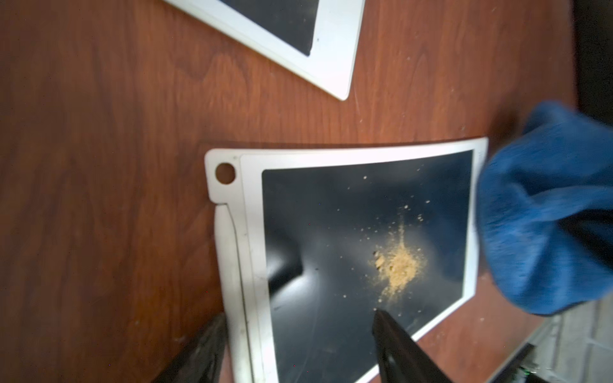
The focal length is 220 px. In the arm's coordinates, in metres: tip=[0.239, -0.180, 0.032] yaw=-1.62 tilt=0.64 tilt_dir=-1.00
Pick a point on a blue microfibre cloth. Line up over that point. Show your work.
Blue microfibre cloth: pixel (546, 181)
Where the gripper would land: (284, 300)
Gap right in the picture ≈ 0.229 m
Gap up in the picture ≈ 0.052 m
Picture right, in the arm's axes = (cos(yaw), sin(yaw)) = (cos(-1.62), sin(-1.62)) = (-0.049, -0.999)
Picture up, in the arm's axes = (-sin(yaw), cos(yaw)) = (0.999, -0.049)
Move = gap right × picture right + gap up × picture up = 0.229 × (-0.049, -0.999) + 0.052 × (0.999, -0.049) = (0.041, -0.231) m
Target = tip + move = (0.239, -0.180) + (0.041, -0.231) = (0.280, -0.411) m
Length of the move = √(0.041² + (-0.231)²) = 0.235 m
Lined up already (within 0.02 m)? 0.235 ≥ 0.02, so no
